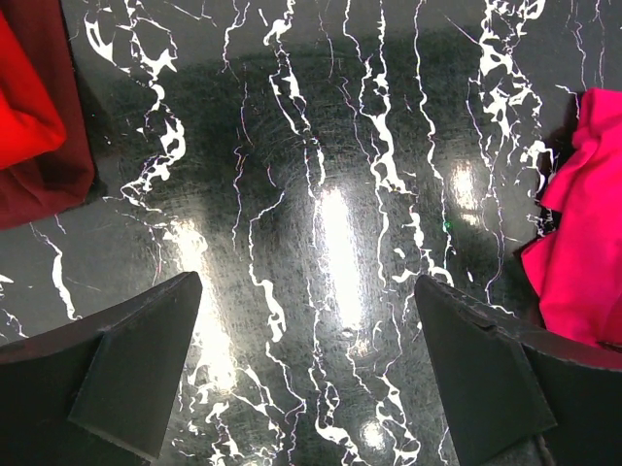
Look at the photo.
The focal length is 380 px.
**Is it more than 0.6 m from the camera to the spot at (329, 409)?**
No.

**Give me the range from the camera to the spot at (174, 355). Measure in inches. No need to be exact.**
I'd estimate 5 in.

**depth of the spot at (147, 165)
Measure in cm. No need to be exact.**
Around 26 cm.

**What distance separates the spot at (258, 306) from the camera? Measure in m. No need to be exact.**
I'd say 0.29 m.

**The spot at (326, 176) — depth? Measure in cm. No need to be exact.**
I'd estimate 28 cm.

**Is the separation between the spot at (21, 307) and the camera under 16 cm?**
No.

